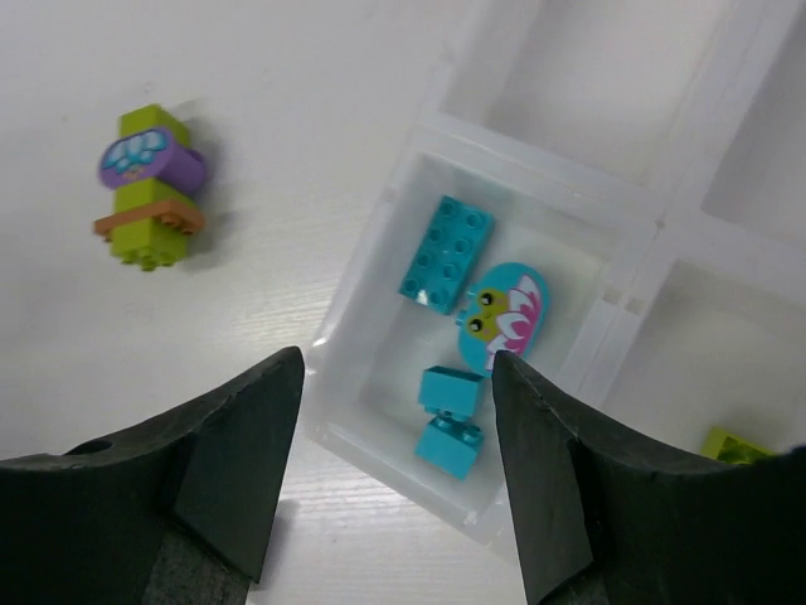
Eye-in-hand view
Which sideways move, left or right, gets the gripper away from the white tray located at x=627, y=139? Left.
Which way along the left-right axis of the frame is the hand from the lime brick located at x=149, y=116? Right.
